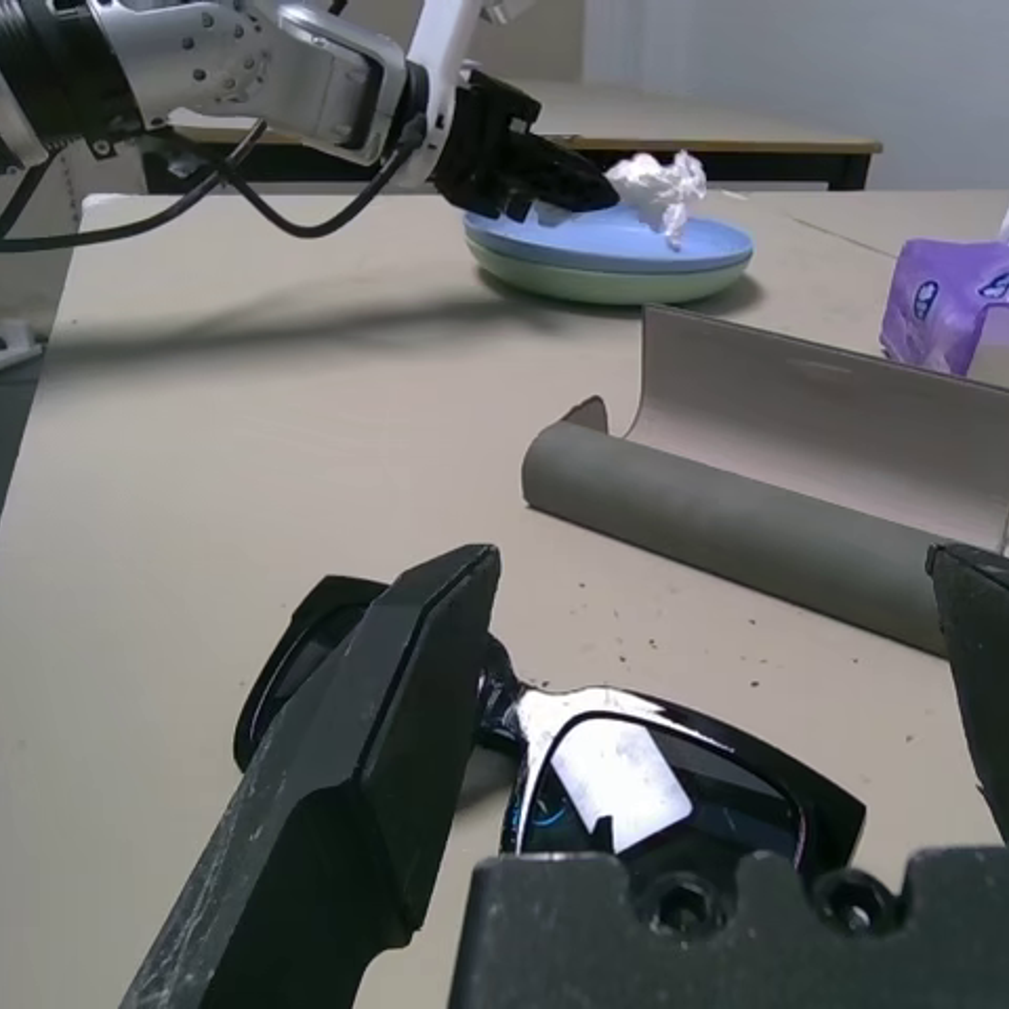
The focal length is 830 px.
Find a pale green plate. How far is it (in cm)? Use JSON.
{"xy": [558, 282], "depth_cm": 47.5}
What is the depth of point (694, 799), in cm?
15.7
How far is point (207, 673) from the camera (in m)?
0.199
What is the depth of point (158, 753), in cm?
17.8
